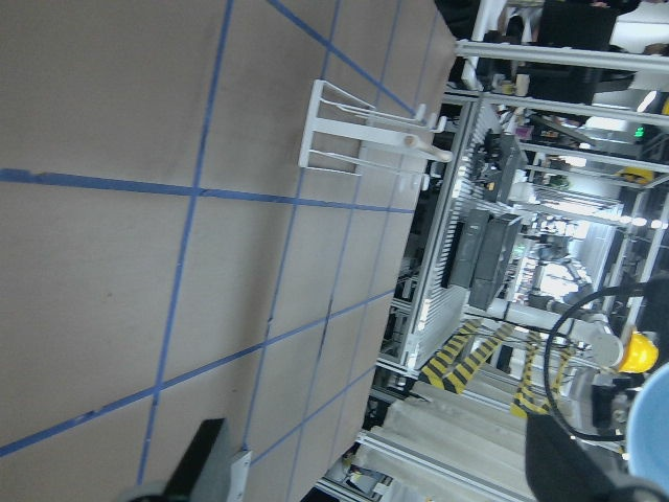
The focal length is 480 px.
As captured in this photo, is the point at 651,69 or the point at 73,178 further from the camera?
the point at 651,69

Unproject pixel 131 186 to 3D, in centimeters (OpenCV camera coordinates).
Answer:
(-20.1, -6.5, 47.2)

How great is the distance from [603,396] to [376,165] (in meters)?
0.77

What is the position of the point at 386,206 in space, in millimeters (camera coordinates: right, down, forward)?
(118, -113, 1174)

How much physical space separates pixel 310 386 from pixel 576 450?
95.0 cm

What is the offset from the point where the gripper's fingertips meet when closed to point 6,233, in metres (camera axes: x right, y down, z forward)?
(-0.269, -0.072, 0.214)

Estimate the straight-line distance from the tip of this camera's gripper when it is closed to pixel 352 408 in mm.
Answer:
1255

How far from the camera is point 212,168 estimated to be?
1.879 ft

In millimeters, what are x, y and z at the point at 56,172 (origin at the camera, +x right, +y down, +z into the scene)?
(-231, -67, 399)

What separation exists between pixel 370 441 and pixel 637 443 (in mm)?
1446

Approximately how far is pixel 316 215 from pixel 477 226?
52.17 inches

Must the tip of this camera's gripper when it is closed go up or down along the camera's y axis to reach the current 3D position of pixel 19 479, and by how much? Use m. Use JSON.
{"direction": "down", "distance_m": 0.149}

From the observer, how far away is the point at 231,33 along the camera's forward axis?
0.54 metres

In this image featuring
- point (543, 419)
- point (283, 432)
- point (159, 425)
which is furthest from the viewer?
point (283, 432)

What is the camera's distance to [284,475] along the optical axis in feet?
3.36

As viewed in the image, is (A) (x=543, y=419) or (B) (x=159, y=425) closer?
(A) (x=543, y=419)

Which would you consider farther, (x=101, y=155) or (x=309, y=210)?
(x=309, y=210)

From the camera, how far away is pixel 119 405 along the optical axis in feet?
1.75

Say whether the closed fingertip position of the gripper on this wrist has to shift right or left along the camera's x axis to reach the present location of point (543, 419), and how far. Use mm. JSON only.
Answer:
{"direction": "right", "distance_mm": 46}

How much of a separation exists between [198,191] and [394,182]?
699 millimetres

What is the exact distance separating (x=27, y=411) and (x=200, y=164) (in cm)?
29.6

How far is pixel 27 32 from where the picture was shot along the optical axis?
35.1 cm

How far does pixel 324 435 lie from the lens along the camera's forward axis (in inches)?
46.98

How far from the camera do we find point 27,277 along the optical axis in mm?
399

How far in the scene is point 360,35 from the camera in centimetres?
82.1

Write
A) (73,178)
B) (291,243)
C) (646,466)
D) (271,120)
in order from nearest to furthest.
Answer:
1. (646,466)
2. (73,178)
3. (271,120)
4. (291,243)

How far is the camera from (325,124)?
725mm
